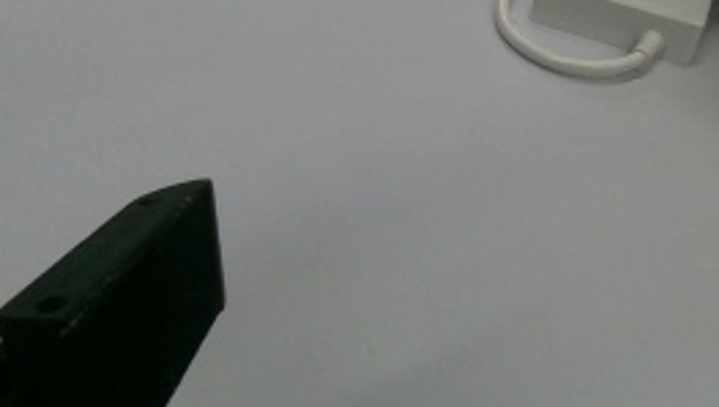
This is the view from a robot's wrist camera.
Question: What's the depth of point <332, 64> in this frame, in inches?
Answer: 11.3

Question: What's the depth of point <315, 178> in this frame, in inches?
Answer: 9.2

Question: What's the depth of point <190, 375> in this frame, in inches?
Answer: 7.1

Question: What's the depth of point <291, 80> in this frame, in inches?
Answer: 10.9

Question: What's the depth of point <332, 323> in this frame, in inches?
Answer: 7.5

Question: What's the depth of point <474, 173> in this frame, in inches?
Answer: 9.3

